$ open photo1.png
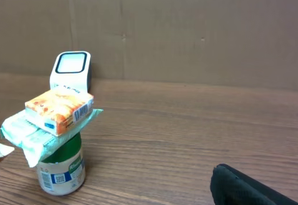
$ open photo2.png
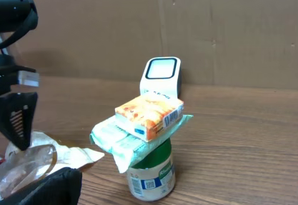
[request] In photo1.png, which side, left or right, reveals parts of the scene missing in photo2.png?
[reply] right
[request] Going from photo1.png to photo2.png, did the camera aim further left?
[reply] yes
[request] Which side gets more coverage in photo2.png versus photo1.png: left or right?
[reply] left
